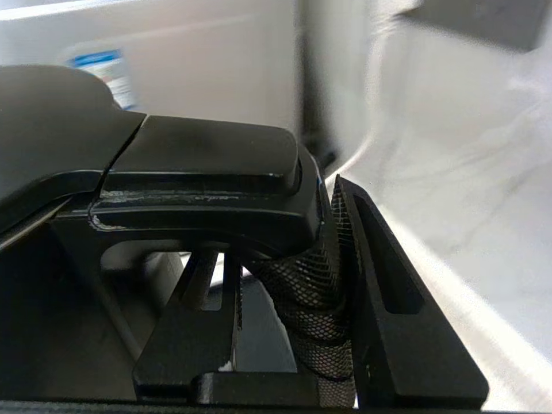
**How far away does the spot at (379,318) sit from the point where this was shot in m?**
roughly 0.079 meters

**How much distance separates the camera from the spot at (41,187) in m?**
roughly 0.080 meters

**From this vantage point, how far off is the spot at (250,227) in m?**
roughly 0.083 meters

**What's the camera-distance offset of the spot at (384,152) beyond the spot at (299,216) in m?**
roughly 0.357 meters

